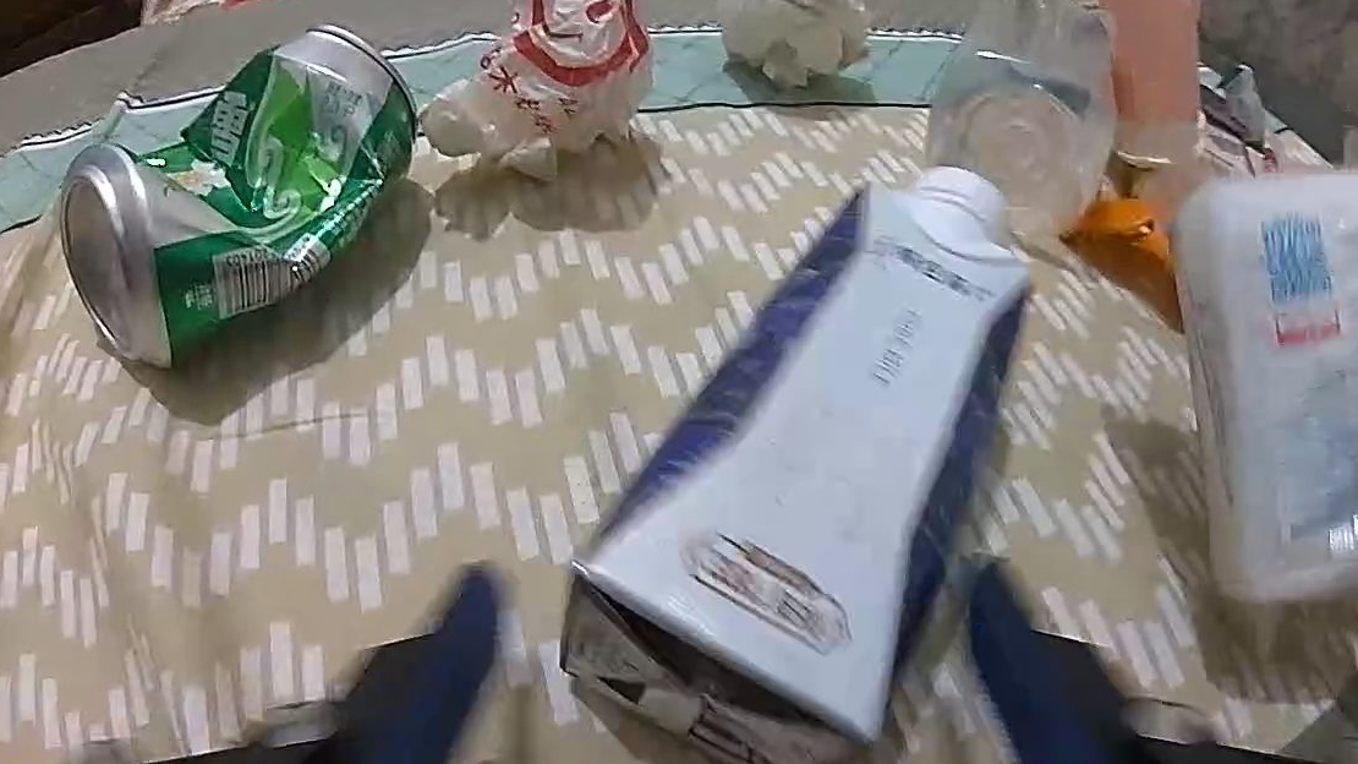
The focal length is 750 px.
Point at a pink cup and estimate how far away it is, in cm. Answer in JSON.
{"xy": [1155, 44], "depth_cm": 24.1}
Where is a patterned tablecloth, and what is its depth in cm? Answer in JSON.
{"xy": [268, 497], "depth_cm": 14.4}
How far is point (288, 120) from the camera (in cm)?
17.1
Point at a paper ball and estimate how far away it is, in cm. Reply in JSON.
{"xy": [794, 14], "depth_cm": 26.2}
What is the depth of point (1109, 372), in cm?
21.1
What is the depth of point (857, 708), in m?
0.089
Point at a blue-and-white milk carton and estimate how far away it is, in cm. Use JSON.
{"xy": [819, 448], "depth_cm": 11.1}
